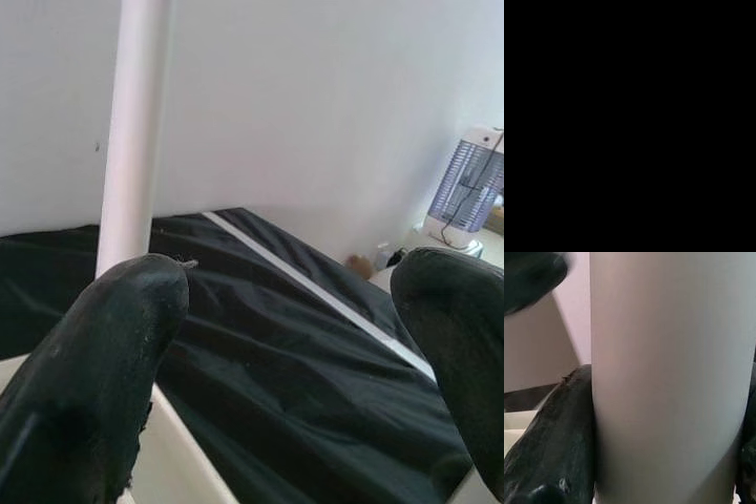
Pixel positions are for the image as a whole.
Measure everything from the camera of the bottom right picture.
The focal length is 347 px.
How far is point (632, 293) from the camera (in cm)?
6.0
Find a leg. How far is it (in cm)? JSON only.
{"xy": [675, 317], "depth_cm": 5.9}
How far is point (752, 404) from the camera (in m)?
0.072
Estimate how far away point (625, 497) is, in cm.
7.2
